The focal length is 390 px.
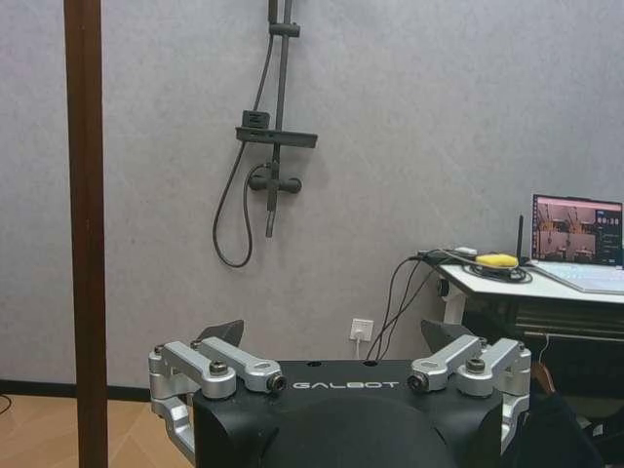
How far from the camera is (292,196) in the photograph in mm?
1451

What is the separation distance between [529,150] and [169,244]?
4.636ft

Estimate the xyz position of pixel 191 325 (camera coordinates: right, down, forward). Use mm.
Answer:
(-488, 339, 1529)

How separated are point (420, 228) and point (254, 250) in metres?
0.644

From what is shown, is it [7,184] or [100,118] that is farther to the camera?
[7,184]

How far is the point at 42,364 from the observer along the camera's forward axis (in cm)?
155.0

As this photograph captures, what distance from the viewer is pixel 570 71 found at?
1.399 m

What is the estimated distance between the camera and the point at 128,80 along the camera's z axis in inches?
53.63

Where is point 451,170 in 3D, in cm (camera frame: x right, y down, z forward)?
(51.9, -26.3, 145.1)

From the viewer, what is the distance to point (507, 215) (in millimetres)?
1488

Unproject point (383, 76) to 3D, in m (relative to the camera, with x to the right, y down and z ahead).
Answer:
(0.250, -0.590, 1.385)

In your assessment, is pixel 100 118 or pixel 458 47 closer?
pixel 100 118

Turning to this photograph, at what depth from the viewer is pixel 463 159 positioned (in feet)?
4.740

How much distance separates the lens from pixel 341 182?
4.748 feet

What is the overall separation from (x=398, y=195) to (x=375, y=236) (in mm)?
177

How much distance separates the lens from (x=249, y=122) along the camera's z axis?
128.1 cm

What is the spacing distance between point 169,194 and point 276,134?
0.478m

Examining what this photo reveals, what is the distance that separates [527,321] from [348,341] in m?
0.700

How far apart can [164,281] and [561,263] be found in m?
1.434

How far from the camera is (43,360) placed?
1548 mm
